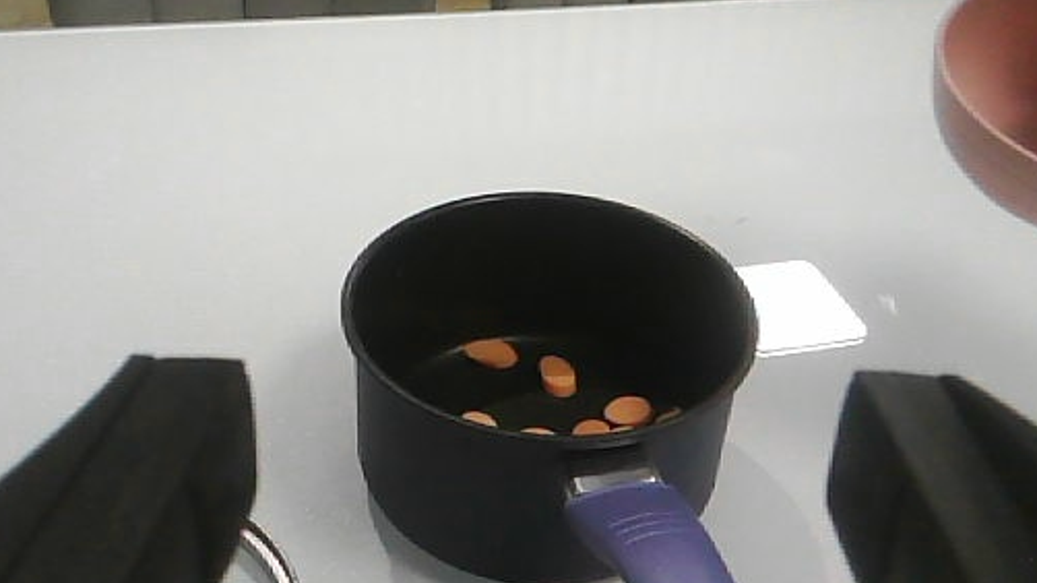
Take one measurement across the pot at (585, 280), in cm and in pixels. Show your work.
Actual span ≈ 13.8 cm
Edge pixels: (377, 502), (717, 458)
Span in the image = √((717 - 377)² + (502 - 458)²) = 343 px
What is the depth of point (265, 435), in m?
0.460
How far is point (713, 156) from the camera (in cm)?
72.5
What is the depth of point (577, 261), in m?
0.492
